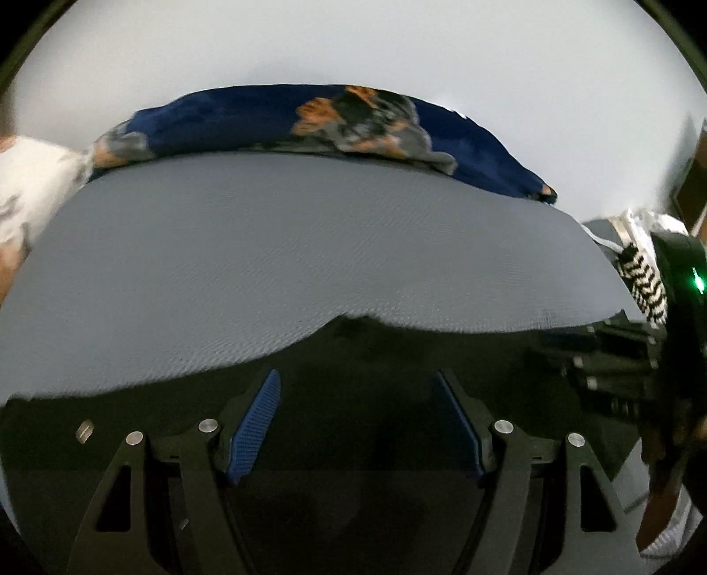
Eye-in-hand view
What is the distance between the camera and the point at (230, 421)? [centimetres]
Around 7.5 cm.
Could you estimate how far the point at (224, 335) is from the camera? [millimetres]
Around 176 mm.
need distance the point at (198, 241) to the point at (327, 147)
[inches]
Around 10.6 in.
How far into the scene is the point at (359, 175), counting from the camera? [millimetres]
Around 376 mm.
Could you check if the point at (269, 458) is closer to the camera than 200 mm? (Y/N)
Y.
